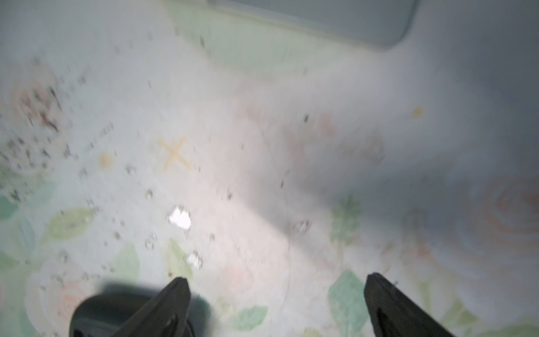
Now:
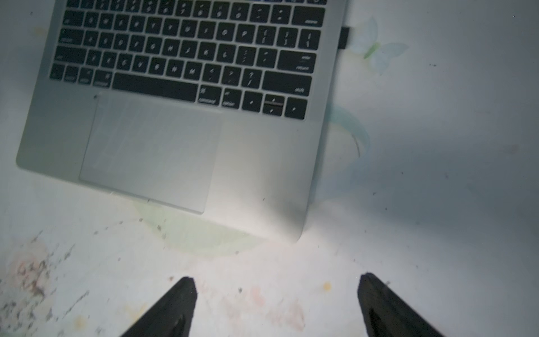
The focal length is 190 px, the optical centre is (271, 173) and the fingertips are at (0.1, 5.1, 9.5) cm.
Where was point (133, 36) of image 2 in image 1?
out of view
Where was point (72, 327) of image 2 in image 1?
[95, 165]
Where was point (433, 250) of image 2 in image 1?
out of view
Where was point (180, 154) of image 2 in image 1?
out of view
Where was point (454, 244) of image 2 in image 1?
out of view
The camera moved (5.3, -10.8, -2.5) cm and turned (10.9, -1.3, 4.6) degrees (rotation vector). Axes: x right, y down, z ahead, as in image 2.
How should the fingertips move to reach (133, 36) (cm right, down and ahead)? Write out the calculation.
Same point in image 1: out of view, so can't triangulate
Depth by eye ≈ 19.3 cm
Right of the camera ≈ -14.1 cm
Down from the camera ≈ -13.0 cm
From the fingertips = (right, down, depth) - fingertips = (-14.1, -13.0, 19.3) - (0.1, 5.1, 9.5) = (-14.2, -18.1, 9.8) cm
Is that point where the fingertips would close? no
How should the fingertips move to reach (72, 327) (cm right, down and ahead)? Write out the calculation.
Same point in image 1: (95, 165)
Lens distortion: small, but non-square pixels can throw off triangulation
Depth by eye ≈ 19.0 cm
Right of the camera ≈ -20.1 cm
Down from the camera ≈ 14.4 cm
From the fingertips = (right, down, depth) - fingertips = (-20.1, 14.4, 19.0) - (0.1, 5.1, 9.5) = (-20.2, 9.3, 9.5) cm
Is that point where the fingertips would close? no
